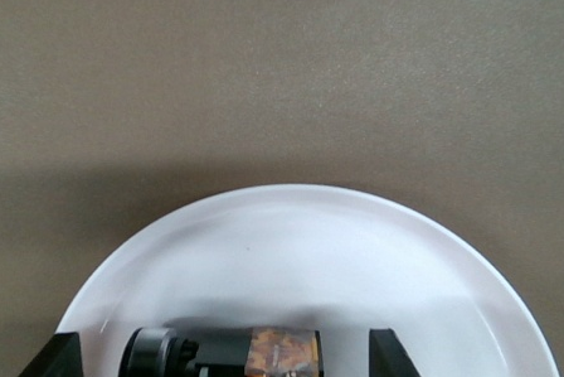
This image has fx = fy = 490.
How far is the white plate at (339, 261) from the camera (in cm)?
17.1
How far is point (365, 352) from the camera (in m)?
0.181
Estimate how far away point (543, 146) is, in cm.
17.7
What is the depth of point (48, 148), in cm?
18.9
